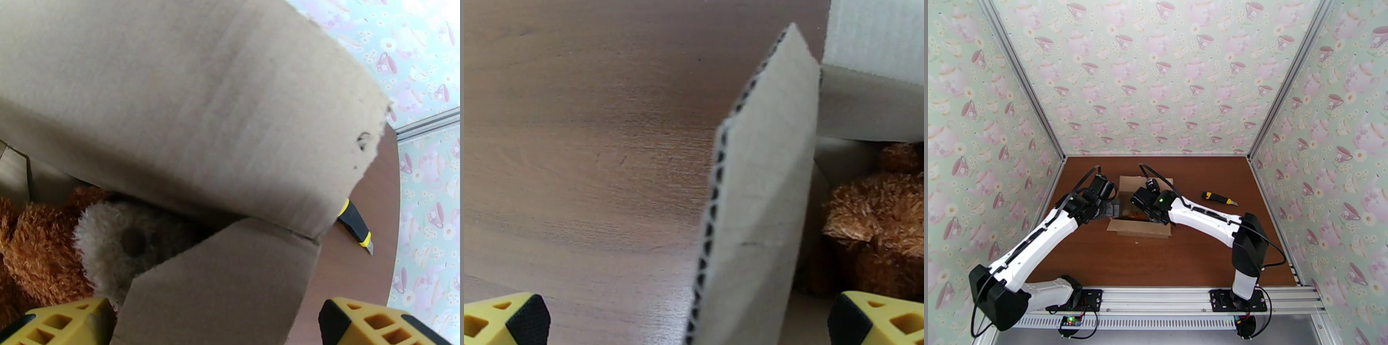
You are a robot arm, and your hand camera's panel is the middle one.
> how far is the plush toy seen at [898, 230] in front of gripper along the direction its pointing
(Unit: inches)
approx. 3.1 in
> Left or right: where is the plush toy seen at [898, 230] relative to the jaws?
right
